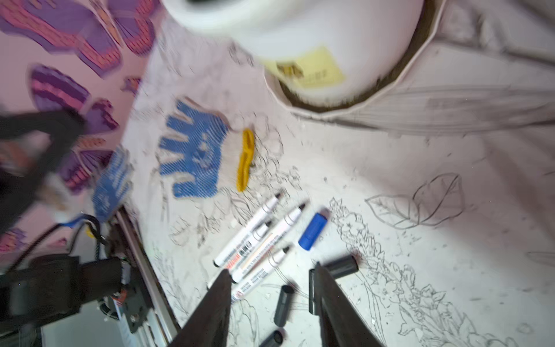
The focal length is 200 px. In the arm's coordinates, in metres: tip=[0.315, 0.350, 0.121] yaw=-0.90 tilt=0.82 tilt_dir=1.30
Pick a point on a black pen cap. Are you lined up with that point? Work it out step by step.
Black pen cap: at (286, 294)
Where the gripper would land, going straight down: (332, 242)
Error right in the image ≈ -0.046 m
Error up in the image ≈ -0.049 m
Image right, in the arm's axes = (cos(yaw), sin(yaw)) = (cos(-0.90), sin(-0.90)) = (0.622, -0.783)
Image up, in the arm's axes = (-sin(yaw), cos(yaw)) = (0.783, 0.622)
Move = error right × image right + error up × image up = -0.046 × (0.622, -0.783) + (-0.049) × (0.783, 0.622) = (-0.067, 0.006) m
Target = tip + move = (0.315, 0.350) + (-0.067, 0.006) = (0.248, 0.356) m
Length of the move = √((-0.067)² + 0.006²) = 0.067 m
Lined up (within 0.02 m)? 0.067 ≥ 0.02, so no
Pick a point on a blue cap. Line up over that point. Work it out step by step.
Blue cap: at (316, 224)
Where the gripper would land, going straight down: (332, 242)
Error right in the image ≈ -0.011 m
Error up in the image ≈ 0.015 m
Image right, in the arm's axes = (cos(yaw), sin(yaw)) = (cos(-0.90), sin(-0.90)) = (0.622, -0.783)
Image up, in the arm's axes = (-sin(yaw), cos(yaw)) = (0.783, 0.622)
Move = error right × image right + error up × image up = -0.011 × (0.622, -0.783) + 0.015 × (0.783, 0.622) = (0.005, 0.018) m
Target = tip + move = (0.315, 0.350) + (0.005, 0.018) = (0.320, 0.368) m
Length of the move = √(0.005² + 0.018²) = 0.019 m
Lined up to begin with (within 0.02 m)? 0.019 < 0.02, so yes
